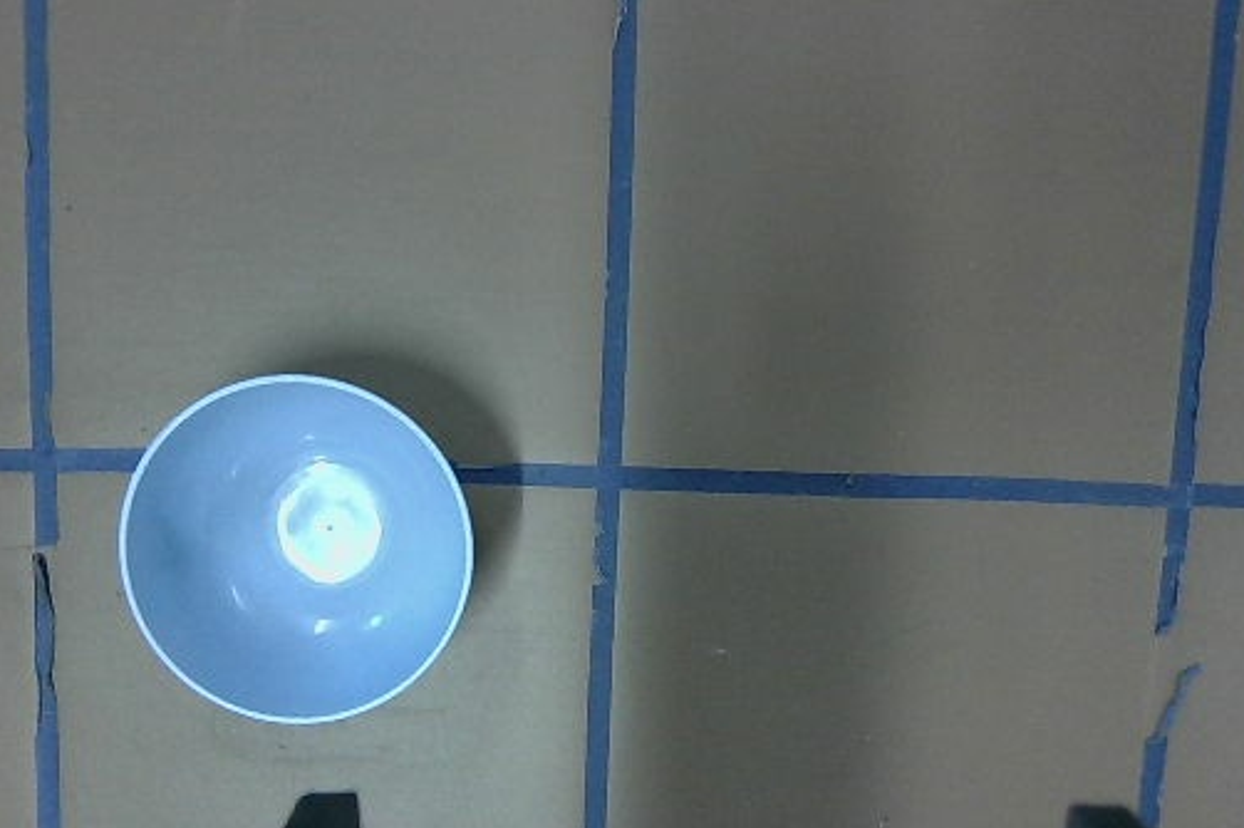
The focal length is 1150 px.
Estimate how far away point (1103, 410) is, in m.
0.48
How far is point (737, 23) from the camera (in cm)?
46.6
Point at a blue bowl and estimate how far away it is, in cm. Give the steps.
Pixel: (293, 514)
Opposite edges: (170, 423), (419, 672)
Span in pixels = sqrt((419 - 170)**2 + (672 - 423)**2) = 352 px
Physical span ~ 13.5 cm
Distance = focal length * physical span / span in pixels = 1150 * 13.5 / 352 = 44.1 cm
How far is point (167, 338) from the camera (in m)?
0.49
